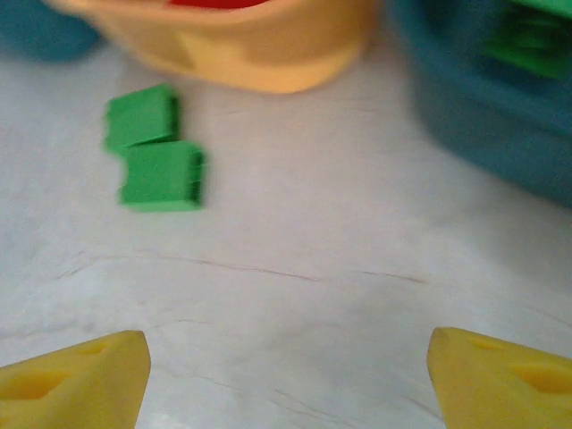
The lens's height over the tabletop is 0.152 meters.
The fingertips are 0.057 meters off the tabletop.
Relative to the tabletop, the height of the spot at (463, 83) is 0.066 meters.
